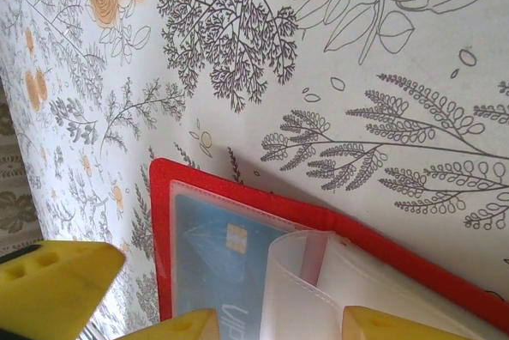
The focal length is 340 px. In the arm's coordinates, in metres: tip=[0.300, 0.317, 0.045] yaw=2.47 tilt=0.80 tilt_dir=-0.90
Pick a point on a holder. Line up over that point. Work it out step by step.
Holder: at (360, 235)
Where the gripper would land: (312, 302)
Error right in the picture: about 0.006 m
Error up in the picture: about 0.019 m
Picture right, in the arm's axes = (cos(yaw), sin(yaw)) = (cos(2.47), sin(2.47)) = (-0.783, 0.622)
Picture up, in the arm's axes = (-sin(yaw), cos(yaw)) = (-0.622, -0.783)
Move = error right * picture right + error up * picture up = 0.006 * (-0.783, 0.622) + 0.019 * (-0.622, -0.783) = (-0.017, -0.011) m
Goal = tip + move = (0.300, 0.317) + (-0.017, -0.011) = (0.283, 0.306) m
Length of the move = sqrt((-0.017)^2 + (-0.011)^2) = 0.02025 m
Lined up before moving (within 0.02 m)? 0.02025 >= 0.02, so no
